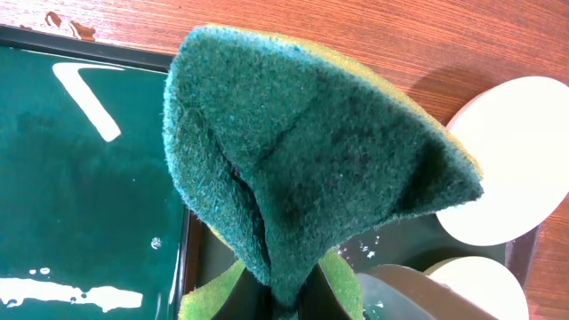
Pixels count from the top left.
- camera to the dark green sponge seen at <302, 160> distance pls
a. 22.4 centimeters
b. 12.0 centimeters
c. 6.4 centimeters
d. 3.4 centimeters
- c
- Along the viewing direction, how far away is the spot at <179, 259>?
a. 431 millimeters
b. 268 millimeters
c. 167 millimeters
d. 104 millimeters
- b
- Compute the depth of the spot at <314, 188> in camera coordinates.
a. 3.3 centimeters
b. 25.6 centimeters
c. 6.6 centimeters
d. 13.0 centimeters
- c
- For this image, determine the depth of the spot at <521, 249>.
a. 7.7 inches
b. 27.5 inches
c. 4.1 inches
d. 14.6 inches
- d
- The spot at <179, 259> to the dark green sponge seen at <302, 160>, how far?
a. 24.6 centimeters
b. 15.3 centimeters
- a
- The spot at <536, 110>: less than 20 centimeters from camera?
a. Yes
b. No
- b
